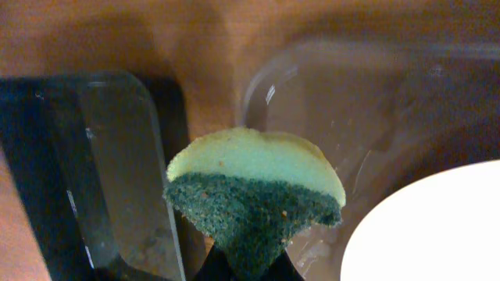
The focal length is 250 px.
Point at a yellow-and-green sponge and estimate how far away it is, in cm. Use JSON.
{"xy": [254, 187], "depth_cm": 7.3}
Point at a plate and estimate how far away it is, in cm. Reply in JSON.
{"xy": [430, 229], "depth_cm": 15.3}
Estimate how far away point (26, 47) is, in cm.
24.2
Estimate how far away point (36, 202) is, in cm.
25.6
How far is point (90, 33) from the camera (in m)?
0.208
